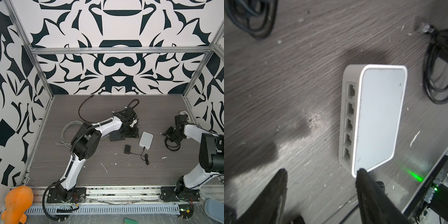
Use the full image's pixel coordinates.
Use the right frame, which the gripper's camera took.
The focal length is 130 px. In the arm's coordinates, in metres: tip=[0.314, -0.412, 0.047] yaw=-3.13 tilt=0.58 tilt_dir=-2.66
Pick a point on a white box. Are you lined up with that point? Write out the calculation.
White box: pixel (379, 112)
Spot straight below the gripper: (302, 156)
Offset right in the image ≈ 0.069 m
Offset up in the image ≈ 0.035 m
Image right, in the arm's axes = (cos(yaw), sin(yaw)) = (cos(-3.13), sin(-3.13)) = (-1.000, -0.012)
Image up, in the arm's axes = (-sin(yaw), cos(yaw)) = (0.012, -1.000)
Move = offset right × image right + offset up × image up = 0.069 × (-1.000, -0.012) + 0.035 × (0.012, -1.000) = (-0.069, -0.036) m
Goal = tip + move = (0.314, -0.412) + (-0.069, -0.036) = (0.245, -0.448) m
Distance to move = √((-0.069)² + (-0.036)²) = 0.078 m
Lined up (within 0.02 m)? 0.078 ≥ 0.02, so no
